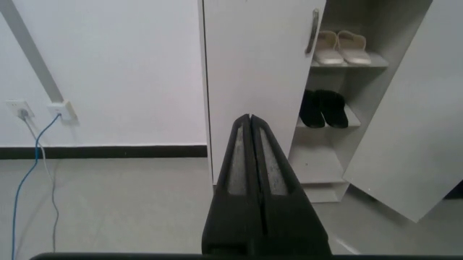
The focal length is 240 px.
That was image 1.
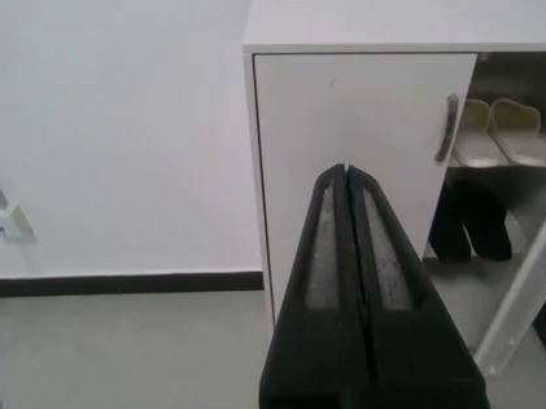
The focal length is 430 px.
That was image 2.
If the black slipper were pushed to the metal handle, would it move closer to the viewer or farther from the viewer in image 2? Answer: closer
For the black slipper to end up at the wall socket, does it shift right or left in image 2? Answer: left
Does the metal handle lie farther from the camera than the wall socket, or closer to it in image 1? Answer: closer
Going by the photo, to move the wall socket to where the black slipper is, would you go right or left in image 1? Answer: right
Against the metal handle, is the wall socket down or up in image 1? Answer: down
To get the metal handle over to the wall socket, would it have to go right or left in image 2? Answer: left
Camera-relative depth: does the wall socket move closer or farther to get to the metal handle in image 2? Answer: closer
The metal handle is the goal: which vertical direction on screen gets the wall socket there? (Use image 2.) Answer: up
